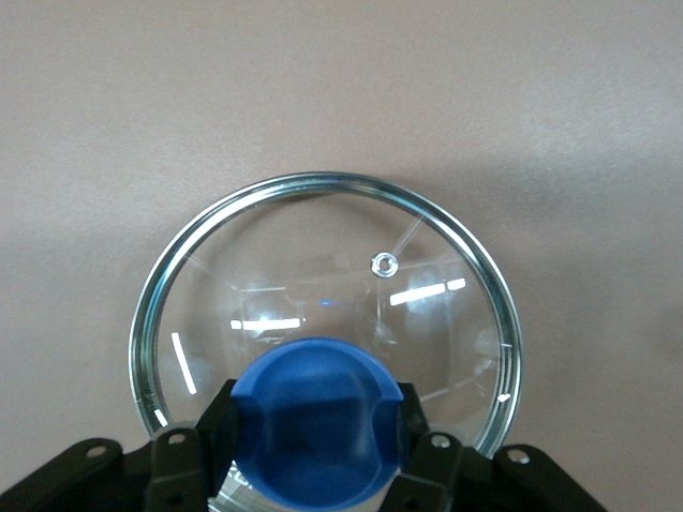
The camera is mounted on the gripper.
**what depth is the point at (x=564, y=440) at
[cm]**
22.7 centimetres.

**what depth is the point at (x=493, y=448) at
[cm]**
18.8 centimetres.

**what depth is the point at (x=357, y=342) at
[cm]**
21.1 centimetres.

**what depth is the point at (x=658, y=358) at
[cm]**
22.1 centimetres.

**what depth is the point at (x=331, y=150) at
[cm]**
20.5 centimetres.

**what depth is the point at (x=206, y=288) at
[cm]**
20.8 centimetres.

